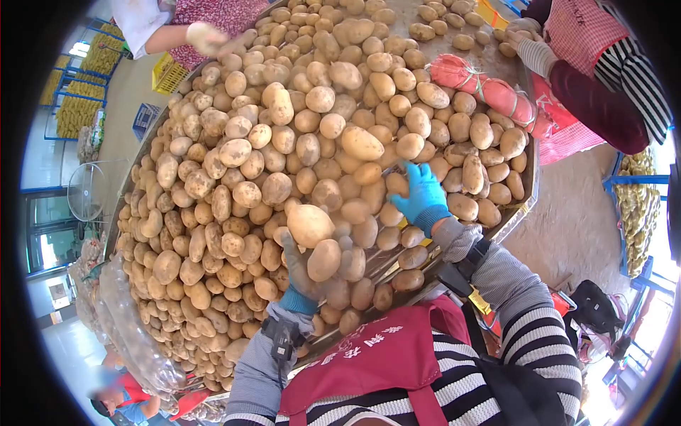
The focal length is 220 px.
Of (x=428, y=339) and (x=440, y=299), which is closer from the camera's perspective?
(x=428, y=339)

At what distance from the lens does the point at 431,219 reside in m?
0.35

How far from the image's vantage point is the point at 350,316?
467mm

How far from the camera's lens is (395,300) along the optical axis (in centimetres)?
49.2

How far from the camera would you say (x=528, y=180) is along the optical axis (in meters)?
0.42

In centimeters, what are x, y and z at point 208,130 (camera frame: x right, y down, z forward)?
(-32.5, -18.4, 38.3)

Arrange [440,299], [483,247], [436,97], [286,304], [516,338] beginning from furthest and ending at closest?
[440,299] > [436,97] > [286,304] > [483,247] > [516,338]

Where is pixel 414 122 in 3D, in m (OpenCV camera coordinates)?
(0.122, -0.178, 0.395)

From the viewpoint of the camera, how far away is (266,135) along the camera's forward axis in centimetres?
39.3

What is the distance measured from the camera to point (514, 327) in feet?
0.67

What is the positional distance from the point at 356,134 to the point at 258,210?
25.9 centimetres

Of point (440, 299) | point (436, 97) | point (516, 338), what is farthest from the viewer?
point (440, 299)

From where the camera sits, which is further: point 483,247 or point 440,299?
point 440,299

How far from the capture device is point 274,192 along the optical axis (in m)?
0.41

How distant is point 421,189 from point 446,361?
0.919ft

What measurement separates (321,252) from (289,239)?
65 millimetres

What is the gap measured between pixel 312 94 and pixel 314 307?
410 mm

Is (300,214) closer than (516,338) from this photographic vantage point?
No

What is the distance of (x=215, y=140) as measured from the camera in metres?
0.43

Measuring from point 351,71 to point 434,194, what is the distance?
0.991ft

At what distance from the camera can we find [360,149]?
15.90 inches

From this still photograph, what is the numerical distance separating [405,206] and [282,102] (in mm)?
319

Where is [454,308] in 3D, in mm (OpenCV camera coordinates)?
(216, 205, 398)
